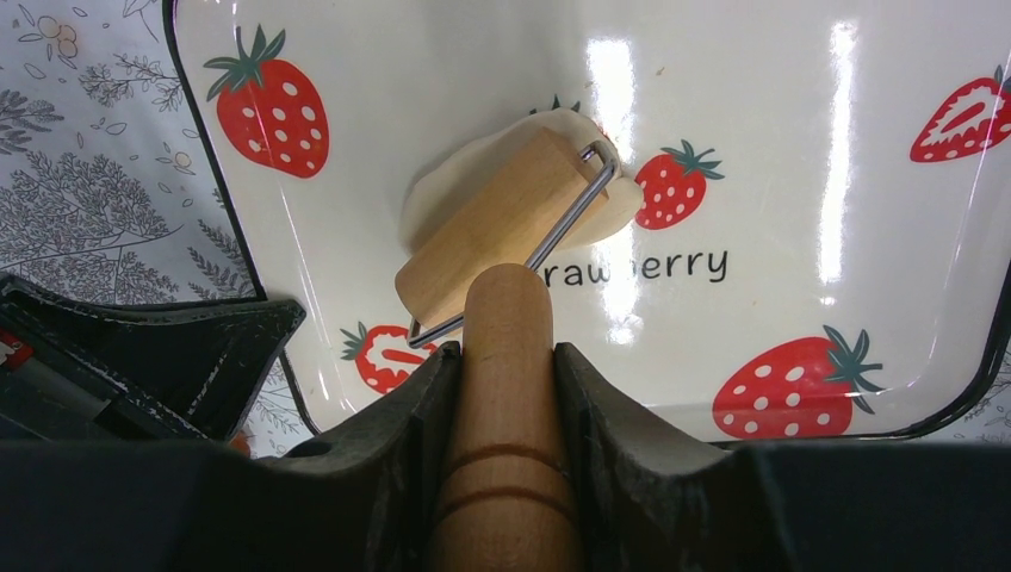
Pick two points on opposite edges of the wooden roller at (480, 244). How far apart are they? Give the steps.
Physical size ≈ 10.1 cm
Endpoints: (412, 313), (577, 150)
Size in the image = sqrt((577 - 412)^2 + (313 - 150)^2) = 232 px
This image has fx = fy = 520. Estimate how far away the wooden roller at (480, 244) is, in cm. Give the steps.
Depth = focal length * physical size / size in the image = 520 * 10.1 / 232 = 22.6 cm
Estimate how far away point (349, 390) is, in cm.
29.7
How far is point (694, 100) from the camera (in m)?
0.217
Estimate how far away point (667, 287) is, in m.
0.256
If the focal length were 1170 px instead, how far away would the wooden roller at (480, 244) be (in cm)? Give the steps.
Depth = focal length * physical size / size in the image = 1170 * 10.1 / 232 = 50.9 cm
